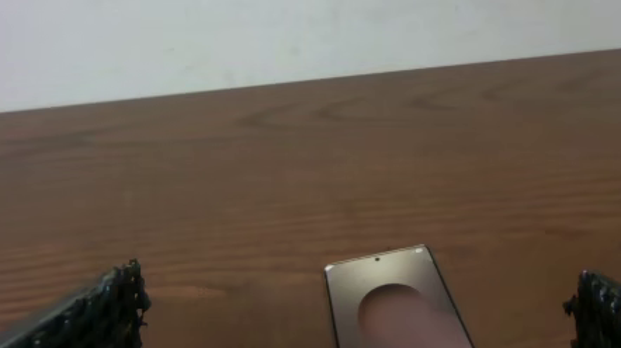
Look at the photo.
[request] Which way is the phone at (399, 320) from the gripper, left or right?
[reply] Right.
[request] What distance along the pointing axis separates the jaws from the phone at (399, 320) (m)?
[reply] 0.133 m.
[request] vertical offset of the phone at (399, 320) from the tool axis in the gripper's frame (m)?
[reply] Down: 0.156 m.
